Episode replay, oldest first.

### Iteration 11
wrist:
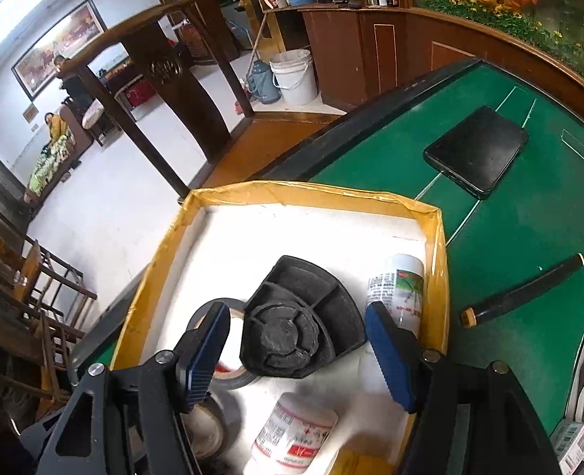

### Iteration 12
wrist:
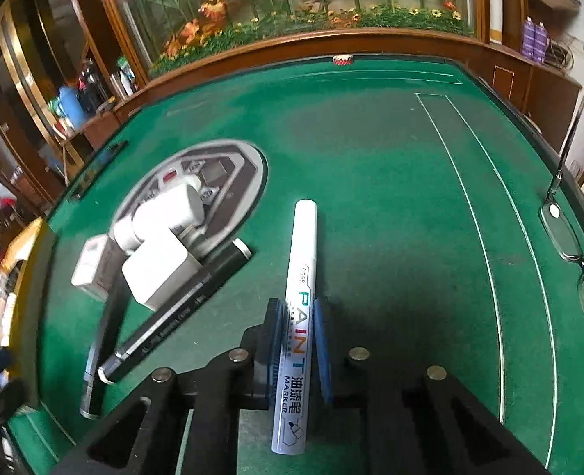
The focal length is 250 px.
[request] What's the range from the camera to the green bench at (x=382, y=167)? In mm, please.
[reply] 193 millimetres.
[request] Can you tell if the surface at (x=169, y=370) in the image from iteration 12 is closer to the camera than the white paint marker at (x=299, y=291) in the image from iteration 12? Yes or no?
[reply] Yes.
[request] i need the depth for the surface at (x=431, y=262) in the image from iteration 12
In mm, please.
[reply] 135 millimetres.
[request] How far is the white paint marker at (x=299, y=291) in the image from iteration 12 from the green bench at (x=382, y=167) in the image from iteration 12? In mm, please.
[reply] 130 millimetres.
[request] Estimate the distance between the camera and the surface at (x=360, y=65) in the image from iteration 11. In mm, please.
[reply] 1080 millimetres.
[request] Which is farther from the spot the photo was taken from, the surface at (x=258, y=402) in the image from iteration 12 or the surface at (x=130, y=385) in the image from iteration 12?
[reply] The surface at (x=130, y=385) in the image from iteration 12.
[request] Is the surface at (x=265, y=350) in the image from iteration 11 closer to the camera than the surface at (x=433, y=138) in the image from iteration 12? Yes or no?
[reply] Yes.
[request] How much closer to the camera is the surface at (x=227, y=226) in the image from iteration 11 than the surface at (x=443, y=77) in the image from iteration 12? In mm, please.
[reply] 105 millimetres.
